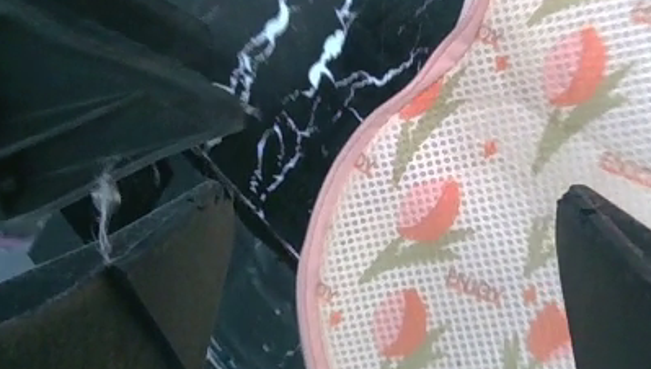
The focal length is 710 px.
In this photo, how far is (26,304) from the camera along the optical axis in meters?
0.090

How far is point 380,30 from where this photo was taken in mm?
313

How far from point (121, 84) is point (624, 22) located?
0.163 metres

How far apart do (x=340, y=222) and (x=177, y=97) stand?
87mm

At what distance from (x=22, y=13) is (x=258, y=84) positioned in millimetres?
169

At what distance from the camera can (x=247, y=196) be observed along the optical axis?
0.362m

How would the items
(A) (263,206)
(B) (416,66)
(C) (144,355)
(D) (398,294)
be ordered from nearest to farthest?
(C) (144,355) < (D) (398,294) < (B) (416,66) < (A) (263,206)

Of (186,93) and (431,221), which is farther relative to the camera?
(431,221)

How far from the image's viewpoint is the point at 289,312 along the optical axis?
0.358 m

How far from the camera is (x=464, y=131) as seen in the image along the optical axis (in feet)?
0.846

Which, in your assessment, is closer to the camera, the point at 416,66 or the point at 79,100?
the point at 79,100

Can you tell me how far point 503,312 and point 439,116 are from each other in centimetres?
7.6

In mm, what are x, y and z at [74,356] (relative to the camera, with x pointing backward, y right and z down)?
(-88, -28, 20)

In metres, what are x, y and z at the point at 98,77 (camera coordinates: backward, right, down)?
(-0.213, -0.065, -0.031)

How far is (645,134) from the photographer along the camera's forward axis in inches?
8.86

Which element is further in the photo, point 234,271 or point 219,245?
point 234,271

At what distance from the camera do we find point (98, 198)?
40.8cm

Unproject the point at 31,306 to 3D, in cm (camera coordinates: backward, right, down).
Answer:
(-8.9, -3.3, 1.4)

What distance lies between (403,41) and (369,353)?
0.132m

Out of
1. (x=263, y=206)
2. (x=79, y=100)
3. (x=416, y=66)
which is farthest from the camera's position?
(x=263, y=206)

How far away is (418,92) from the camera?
10.29 inches

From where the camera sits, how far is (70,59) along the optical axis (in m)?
0.207

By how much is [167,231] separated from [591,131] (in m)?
0.166
